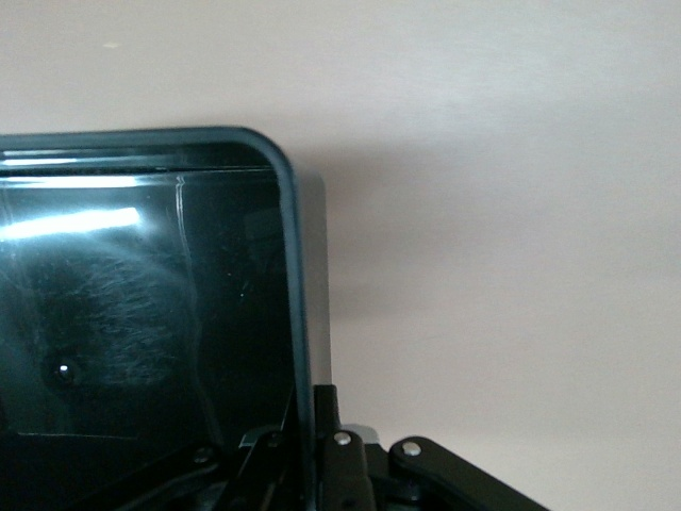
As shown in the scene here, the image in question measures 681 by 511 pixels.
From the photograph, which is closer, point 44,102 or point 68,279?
point 68,279

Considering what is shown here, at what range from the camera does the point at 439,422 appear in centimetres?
34.7

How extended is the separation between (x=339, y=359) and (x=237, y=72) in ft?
0.758

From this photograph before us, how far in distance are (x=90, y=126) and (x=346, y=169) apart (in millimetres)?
197

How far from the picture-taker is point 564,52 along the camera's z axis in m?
0.262

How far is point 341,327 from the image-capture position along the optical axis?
33.2cm

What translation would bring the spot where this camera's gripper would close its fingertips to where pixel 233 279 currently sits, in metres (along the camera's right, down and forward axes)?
(-0.050, -0.047, 0.066)

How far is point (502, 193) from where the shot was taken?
29.1 centimetres

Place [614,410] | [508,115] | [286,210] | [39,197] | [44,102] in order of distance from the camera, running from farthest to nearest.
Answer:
[614,410], [44,102], [508,115], [39,197], [286,210]

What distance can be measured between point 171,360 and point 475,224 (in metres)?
0.223

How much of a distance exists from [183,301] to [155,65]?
17.6 cm

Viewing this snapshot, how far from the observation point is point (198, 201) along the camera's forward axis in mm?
214

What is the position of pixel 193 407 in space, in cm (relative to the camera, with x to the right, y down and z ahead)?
(-9.3, 9.3, 25.3)

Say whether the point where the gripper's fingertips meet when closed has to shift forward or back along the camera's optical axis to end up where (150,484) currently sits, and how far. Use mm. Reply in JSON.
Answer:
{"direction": "back", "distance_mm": 67}

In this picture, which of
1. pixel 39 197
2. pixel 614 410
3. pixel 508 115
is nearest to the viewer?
pixel 39 197

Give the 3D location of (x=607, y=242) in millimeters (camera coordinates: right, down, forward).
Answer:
(189, -11, 292)

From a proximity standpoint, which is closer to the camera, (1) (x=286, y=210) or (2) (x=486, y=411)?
(1) (x=286, y=210)

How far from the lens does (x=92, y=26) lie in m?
0.288

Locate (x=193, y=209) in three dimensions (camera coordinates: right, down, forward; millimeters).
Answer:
(-79, -25, 216)

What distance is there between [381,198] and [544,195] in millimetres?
114

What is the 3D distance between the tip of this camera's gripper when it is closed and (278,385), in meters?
0.089

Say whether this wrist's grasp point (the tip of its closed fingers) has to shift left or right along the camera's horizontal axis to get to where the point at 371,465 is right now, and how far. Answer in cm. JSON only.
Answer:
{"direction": "right", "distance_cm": 1.9}

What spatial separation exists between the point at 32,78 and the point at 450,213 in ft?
1.064

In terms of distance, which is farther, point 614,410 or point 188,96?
point 614,410

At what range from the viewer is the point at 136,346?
247mm

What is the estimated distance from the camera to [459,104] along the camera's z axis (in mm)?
278

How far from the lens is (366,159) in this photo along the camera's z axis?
29.4cm
